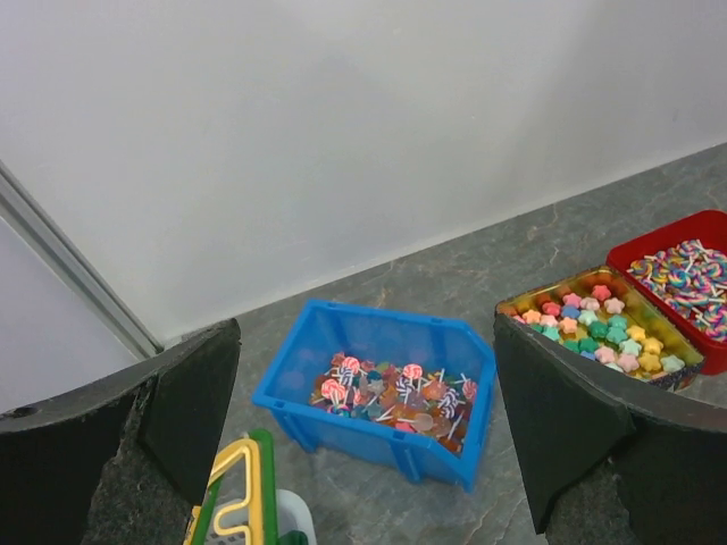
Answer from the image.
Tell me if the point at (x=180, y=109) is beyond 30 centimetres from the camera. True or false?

true

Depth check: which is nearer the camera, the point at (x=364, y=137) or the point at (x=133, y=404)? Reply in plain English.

The point at (x=133, y=404) is closer to the camera.

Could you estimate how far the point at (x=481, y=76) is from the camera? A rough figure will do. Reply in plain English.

62 centimetres, roughly.

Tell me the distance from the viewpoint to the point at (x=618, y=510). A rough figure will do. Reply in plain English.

Its depth is about 7 centimetres.

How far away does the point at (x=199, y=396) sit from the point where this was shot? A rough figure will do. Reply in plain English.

The depth is 11 centimetres.

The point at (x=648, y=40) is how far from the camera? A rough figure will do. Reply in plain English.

66 centimetres, roughly.

